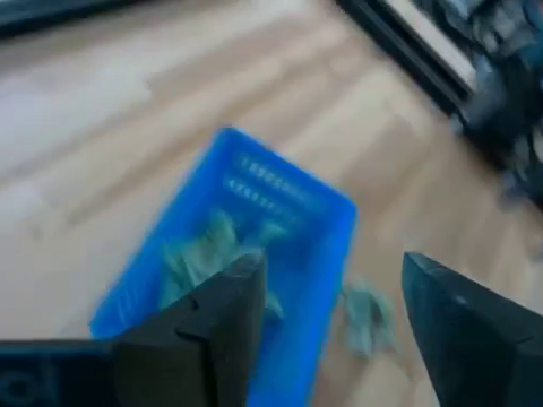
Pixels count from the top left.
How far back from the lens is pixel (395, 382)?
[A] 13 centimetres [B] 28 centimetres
B
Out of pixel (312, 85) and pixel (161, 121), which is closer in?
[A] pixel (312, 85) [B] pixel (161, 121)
B
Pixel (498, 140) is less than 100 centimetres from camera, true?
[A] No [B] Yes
B
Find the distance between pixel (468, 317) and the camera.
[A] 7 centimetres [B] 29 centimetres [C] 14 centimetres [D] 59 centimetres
A
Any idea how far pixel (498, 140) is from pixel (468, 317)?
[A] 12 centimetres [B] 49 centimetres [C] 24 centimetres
B
